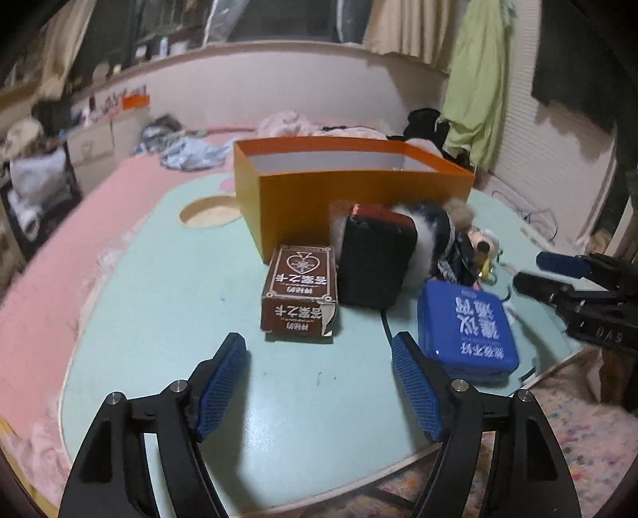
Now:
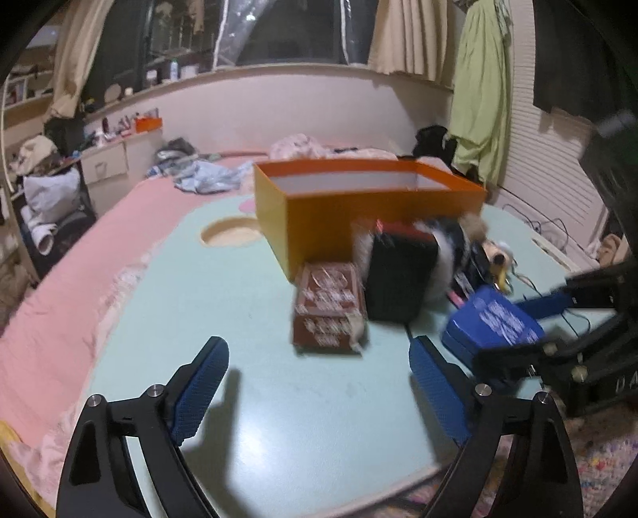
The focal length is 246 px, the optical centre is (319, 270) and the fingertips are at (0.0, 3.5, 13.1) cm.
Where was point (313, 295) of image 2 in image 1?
[285, 278]
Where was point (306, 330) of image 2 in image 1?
[275, 314]
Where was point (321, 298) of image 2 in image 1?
[293, 281]
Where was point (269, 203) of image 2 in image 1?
[246, 182]
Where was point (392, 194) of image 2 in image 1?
[376, 175]
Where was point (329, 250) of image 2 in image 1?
[308, 231]
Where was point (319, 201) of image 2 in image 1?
[298, 181]
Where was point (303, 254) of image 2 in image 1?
[279, 235]
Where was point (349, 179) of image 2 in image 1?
[334, 158]
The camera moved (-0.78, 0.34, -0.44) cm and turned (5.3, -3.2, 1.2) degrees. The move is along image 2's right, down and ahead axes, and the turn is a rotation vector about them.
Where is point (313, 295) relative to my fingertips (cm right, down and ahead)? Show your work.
Same point in image 1: (285, 278)
Lens distortion: small
Without the rotation = (285, 278) rotated by (-5.3, 3.2, -1.2) degrees = (299, 301)
Parallax in x = 299 - 313 = -14 px
Pixels from centre = 299 - 319 = -20 px
Depth = (focal length · move right - pixels from centre · move ahead) / parallax = (246 · (-0.78) - (-20) · (-0.44)) / (-14) = (-191.88 - 8.8) / (-14) = -200.68 / (-14) = 14.3 cm
Right of the camera = (x - centre x) · depth / focal length = (313 - 319) · 14.3 / 246 = -0.3 cm
Down from the camera = (y - centre y) · depth / focal length = (295 - 270) · 14.3 / 246 = 1.5 cm
Offset = (right, down, depth) - fingertips = (-0.3, 1.5, 14.3) - (0.0, 3.5, 13.1) = (-0.3, -2.0, 1.2) cm
If I closed now, would that point be between the fingertips? no
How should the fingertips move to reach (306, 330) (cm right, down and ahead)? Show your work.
Same point in image 1: (275, 314)
Lens distortion: small
Without the rotation = (275, 314) rotated by (-5.3, 3.2, -1.2) degrees = (289, 338)
Parallax in x = 289 - 306 = -17 px
Pixels from centre = 289 - 319 = -30 px
Depth = (focal length · move right - pixels from centre · move ahead) / parallax = (246 · (-0.78) - (-30) · (-0.44)) / (-17) = (-191.88 - 13.2) / (-17) = -205.08 / (-17) = 12.1 cm
Right of the camera = (x - centre x) · depth / focal length = (306 - 319) · 12.1 / 246 = -0.6 cm
Down from the camera = (y - centre y) · depth / focal length = (330 - 270) · 12.1 / 246 = 3.0 cm
Offset = (right, down, depth) - fingertips = (-0.6, 3.0, 12.1) - (0.0, 3.5, 13.1) = (-0.6, -0.5, -1.0) cm
If I closed now, would that point be between the fingertips? yes
